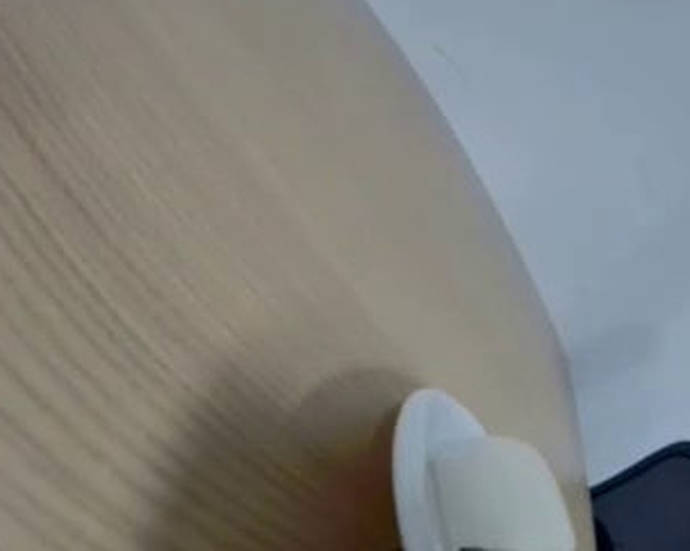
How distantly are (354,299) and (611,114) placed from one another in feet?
2.088

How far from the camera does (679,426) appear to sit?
2.139 feet

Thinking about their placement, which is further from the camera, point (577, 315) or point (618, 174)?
point (577, 315)

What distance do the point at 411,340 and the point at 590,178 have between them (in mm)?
593

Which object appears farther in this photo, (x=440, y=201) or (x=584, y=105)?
(x=584, y=105)

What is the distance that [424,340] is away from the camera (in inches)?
8.29

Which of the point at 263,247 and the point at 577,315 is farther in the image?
the point at 577,315

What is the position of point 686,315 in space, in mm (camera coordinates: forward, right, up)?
(556, 764, -32)

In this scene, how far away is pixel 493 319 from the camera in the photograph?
0.333 meters

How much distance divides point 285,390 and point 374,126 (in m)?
0.266

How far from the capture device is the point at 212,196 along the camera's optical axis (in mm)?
140

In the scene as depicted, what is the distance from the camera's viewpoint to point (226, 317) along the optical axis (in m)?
0.118

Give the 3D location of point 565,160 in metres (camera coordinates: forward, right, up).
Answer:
(0.566, 0.385, 0.234)

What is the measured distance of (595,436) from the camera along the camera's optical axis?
77.8 cm

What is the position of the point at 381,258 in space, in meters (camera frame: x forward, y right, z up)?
(0.216, 0.022, 0.011)

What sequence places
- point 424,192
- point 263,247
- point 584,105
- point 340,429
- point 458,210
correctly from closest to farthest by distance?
point 340,429 → point 263,247 → point 424,192 → point 458,210 → point 584,105

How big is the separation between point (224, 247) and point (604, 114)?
0.675 metres

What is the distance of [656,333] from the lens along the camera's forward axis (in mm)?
602

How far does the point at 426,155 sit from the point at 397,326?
277mm

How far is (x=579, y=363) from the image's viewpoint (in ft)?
2.325

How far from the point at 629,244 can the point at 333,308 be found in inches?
27.71

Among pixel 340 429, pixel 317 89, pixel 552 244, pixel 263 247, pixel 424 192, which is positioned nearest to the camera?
pixel 340 429

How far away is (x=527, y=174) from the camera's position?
1.984ft
